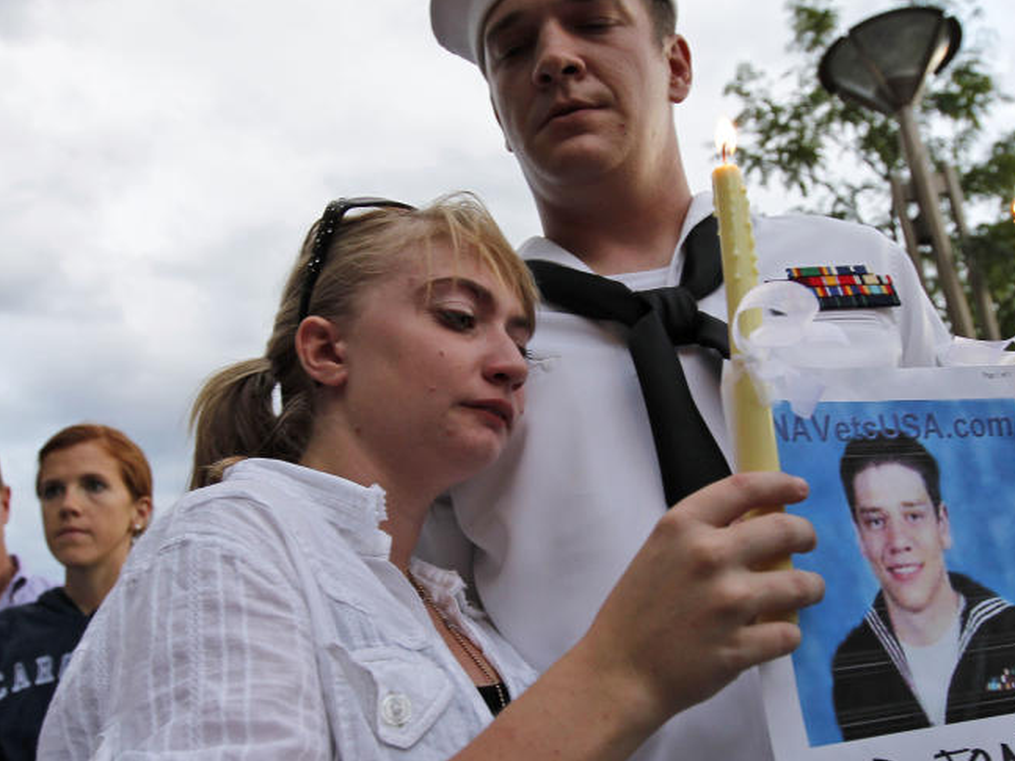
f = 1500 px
Prompt: Quick one: depth of the printed photo of sailor?
Response: About 732 mm from the camera.

Prompt: What depth does the camera see the sunglasses on head at?
Response: 957 mm.

